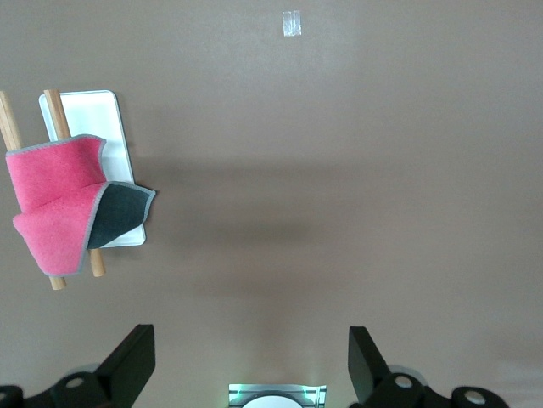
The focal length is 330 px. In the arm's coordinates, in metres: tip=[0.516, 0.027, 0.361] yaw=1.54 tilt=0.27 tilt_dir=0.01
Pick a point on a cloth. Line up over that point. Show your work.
Cloth: at (74, 212)
Going straight down, the gripper lands at: (264, 165)
Error right in the image ≈ -0.227 m
Error up in the image ≈ -0.020 m
Image right, in the arm's axes = (cos(yaw), sin(yaw)) = (cos(1.54), sin(1.54)) = (0.031, 1.000)
Image up, in the arm's axes = (-sin(yaw), cos(yaw)) = (-1.000, 0.031)
Move = error right × image right + error up × image up = -0.227 × (0.031, 1.000) + (-0.020) × (-1.000, 0.031) = (0.013, -0.228) m
New position = tip + move = (0.516, 0.027) + (0.013, -0.228) = (0.529, -0.201) m
Distance to move = √(0.013² + (-0.228)²) = 0.228 m
Lined up before moving (within 0.02 m)? 0.228 ≥ 0.02, so no
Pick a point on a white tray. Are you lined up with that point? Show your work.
White tray: at (91, 110)
Going straight down, the gripper lands at: (264, 165)
Error right in the image ≈ -0.249 m
Error up in the image ≈ 0.088 m
Image right, in the arm's axes = (cos(yaw), sin(yaw)) = (cos(1.54), sin(1.54)) = (0.031, 1.000)
Image up, in the arm's axes = (-sin(yaw), cos(yaw)) = (-1.000, 0.031)
Move = error right × image right + error up × image up = -0.249 × (0.031, 1.000) + 0.088 × (-1.000, 0.031) = (-0.096, -0.246) m
New position = tip + move = (0.516, 0.027) + (-0.096, -0.246) = (0.420, -0.219) m
Distance to move = √((-0.096)² + (-0.246)²) = 0.264 m
Lined up (within 0.02 m)? 0.264 ≥ 0.02, so no
